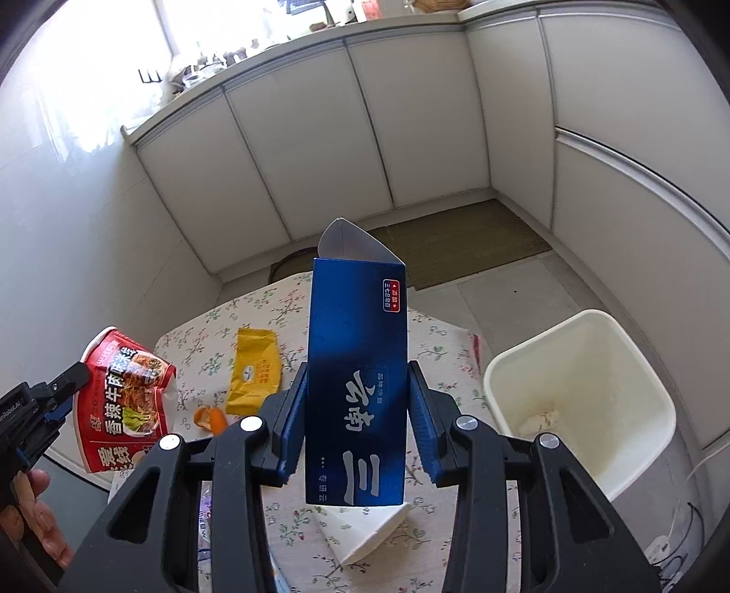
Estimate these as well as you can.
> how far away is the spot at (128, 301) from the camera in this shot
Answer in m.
about 0.600 m
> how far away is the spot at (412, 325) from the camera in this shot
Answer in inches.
about 14.7 in
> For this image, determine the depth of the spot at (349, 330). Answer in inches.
about 4.2 in
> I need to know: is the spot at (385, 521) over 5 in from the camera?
yes
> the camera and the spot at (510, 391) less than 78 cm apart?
yes
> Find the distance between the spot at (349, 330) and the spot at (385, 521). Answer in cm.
about 18.6 cm
